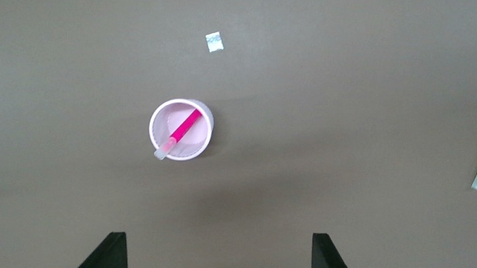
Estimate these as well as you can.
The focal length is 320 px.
Q1. how far ahead of the gripper tips is the pink marker near (185, 126) along its axis
(A) 12.7 inches
(B) 9.0 inches
A1. (A) 12.7 inches

Q2. Compute the x-y correction (tool frame, no approach) needed to point the gripper at the pink marker near (185, 126).
(A) left: 3.0 inches and down: 1.0 inches
(B) left: 3.0 inches and up: 1.0 inches
(C) right: 3.0 inches and up: 1.0 inches
(D) right: 3.0 inches and down: 1.0 inches
A2. (B) left: 3.0 inches and up: 1.0 inches

